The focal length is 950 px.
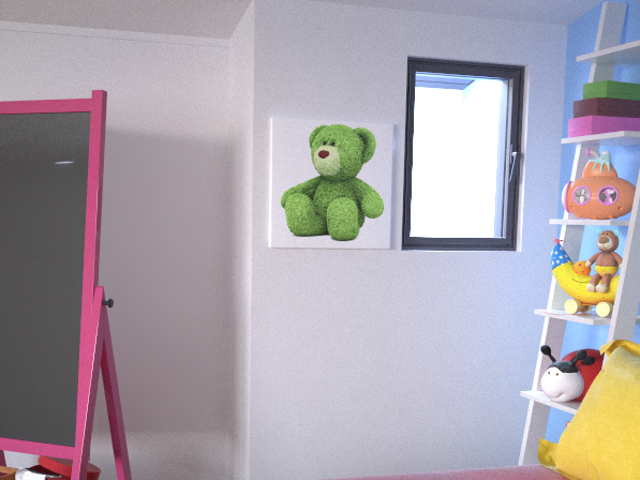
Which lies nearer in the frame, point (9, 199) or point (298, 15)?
point (9, 199)

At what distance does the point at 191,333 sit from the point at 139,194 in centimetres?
55

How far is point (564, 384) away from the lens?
2.98 m

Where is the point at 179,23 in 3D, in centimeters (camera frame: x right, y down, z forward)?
(-50, -76, 344)

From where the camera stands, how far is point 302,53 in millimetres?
3329

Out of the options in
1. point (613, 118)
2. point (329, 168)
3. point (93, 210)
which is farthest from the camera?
point (329, 168)

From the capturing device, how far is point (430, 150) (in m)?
3.56

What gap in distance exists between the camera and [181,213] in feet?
11.7

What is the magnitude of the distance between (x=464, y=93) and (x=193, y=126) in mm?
1013

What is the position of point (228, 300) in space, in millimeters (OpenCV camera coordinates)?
(-347, 231, 3603)

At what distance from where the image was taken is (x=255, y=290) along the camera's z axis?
3295mm

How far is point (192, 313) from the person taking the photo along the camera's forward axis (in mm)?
3596

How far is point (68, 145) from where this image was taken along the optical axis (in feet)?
9.81

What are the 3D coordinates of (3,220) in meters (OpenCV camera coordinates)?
(-1.02, -0.06, 3.06)

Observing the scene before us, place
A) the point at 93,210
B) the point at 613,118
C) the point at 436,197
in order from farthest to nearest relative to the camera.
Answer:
1. the point at 436,197
2. the point at 613,118
3. the point at 93,210

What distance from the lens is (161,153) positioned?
11.6ft

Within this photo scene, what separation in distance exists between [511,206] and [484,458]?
973mm

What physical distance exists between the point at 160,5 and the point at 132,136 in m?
0.48

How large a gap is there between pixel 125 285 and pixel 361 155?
99 cm

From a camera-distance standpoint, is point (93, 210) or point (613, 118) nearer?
point (93, 210)

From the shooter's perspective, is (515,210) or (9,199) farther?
(515,210)

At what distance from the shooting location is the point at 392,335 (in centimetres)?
347

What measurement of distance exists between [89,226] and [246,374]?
804 millimetres
